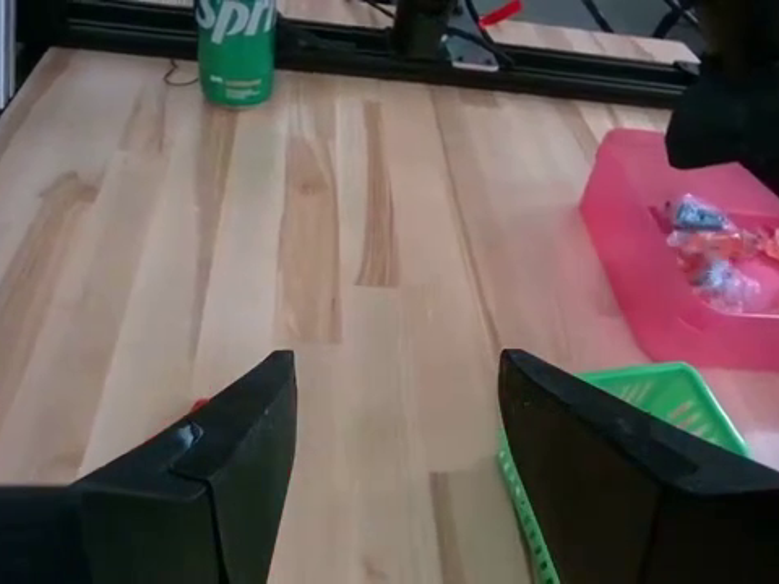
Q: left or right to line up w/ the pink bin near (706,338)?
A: That's right.
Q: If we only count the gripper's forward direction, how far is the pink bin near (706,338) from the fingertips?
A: About 19.8 centimetres, forward only.
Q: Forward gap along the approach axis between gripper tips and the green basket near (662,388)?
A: Approximately 15.3 centimetres.
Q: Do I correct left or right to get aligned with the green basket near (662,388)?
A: Should be right.
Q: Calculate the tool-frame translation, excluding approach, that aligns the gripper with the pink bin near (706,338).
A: Shift 20.2 centimetres to the right and 8.7 centimetres down.
